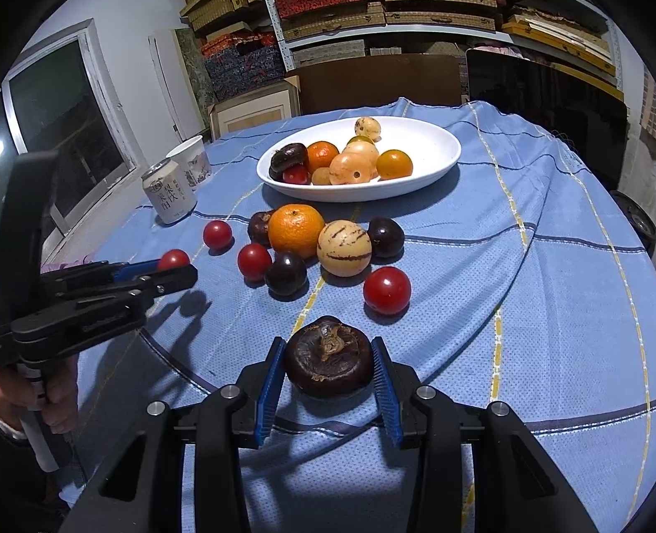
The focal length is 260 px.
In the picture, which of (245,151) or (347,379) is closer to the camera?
(347,379)

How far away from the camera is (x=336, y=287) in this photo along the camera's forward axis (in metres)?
0.187

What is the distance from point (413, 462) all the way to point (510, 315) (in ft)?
0.365

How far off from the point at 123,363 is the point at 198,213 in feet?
0.748

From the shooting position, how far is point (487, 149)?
0.306m

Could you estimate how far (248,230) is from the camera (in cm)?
23.3

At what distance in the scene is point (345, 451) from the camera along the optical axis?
0.107 meters

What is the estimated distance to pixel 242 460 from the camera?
0.109m

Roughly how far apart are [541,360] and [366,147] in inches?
9.86

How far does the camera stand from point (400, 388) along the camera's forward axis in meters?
0.078

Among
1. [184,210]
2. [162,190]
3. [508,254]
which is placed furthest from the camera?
[184,210]

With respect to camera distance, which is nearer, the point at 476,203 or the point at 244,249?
the point at 244,249

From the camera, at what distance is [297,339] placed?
0.111 metres

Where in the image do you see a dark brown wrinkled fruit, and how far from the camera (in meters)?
(329, 355), 0.105 meters

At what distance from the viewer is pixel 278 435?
0.119 m

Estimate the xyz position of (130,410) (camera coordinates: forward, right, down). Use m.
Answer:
(0.137, -0.163, 0.115)

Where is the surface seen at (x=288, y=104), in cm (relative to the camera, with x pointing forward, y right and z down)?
(116.6, -21.0, -87.5)

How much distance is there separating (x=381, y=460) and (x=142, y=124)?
5.417 feet
